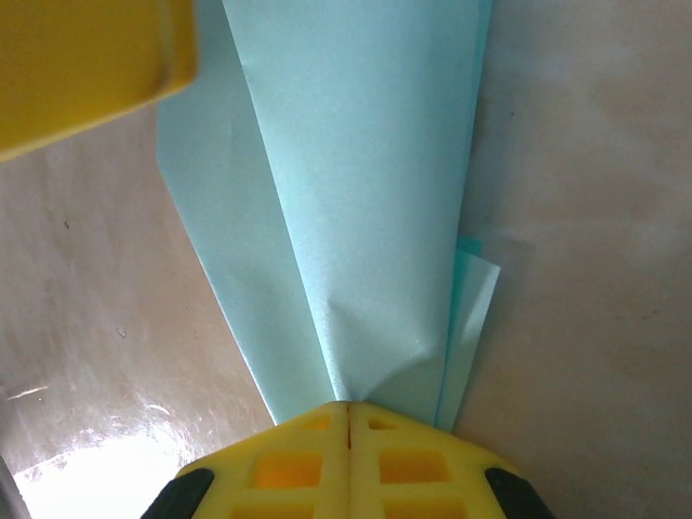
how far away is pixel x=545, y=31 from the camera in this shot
Maybe 6.5 cm.

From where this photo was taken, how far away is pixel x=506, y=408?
7.5 cm, roughly.

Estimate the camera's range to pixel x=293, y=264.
About 9.8 cm.

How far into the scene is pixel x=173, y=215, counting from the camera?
13.0 cm.

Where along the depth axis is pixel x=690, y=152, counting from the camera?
5.7 cm, roughly.

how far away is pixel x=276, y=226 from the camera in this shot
Looks like 9.9 cm.

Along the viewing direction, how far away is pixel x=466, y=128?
It's 7.2 cm away.

